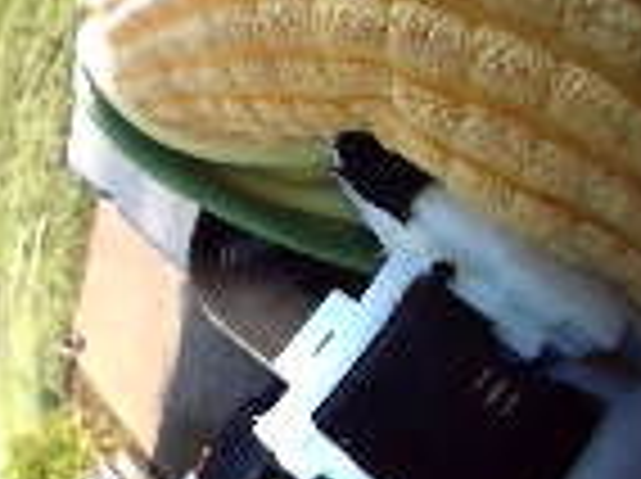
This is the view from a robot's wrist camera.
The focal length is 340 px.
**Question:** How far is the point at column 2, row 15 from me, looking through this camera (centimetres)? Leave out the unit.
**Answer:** 148

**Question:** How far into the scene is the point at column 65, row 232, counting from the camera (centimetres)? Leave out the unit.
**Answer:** 144

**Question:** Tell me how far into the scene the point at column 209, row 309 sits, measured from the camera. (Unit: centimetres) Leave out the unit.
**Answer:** 22

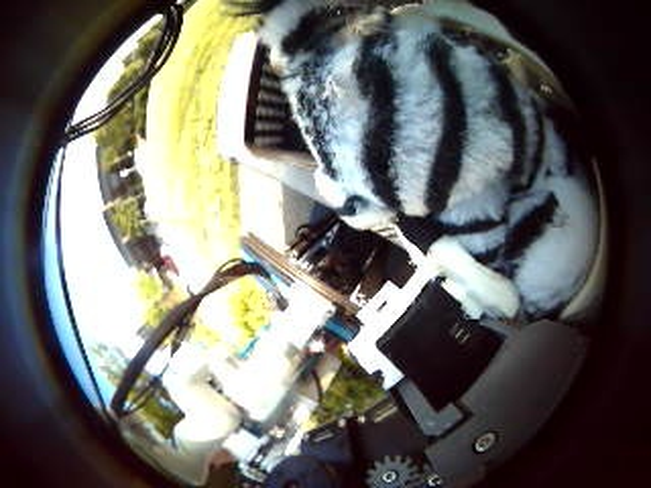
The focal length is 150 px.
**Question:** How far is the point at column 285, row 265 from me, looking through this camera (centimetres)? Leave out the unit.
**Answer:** 44

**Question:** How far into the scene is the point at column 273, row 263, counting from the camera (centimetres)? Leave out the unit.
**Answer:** 44

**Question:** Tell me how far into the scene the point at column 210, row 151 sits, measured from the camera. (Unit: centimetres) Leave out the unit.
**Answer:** 146

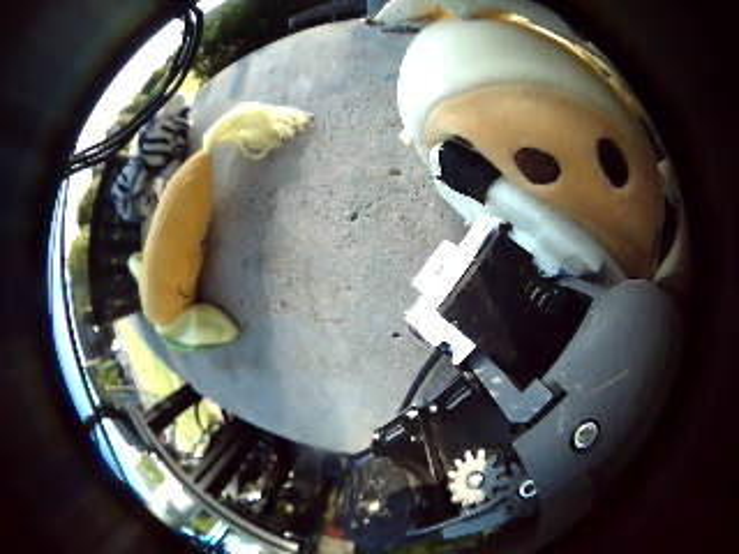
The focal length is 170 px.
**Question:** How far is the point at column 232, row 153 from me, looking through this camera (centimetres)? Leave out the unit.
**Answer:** 12

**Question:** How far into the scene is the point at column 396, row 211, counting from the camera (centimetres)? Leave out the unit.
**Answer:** 10

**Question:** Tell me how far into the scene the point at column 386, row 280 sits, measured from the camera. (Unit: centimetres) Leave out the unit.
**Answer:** 11

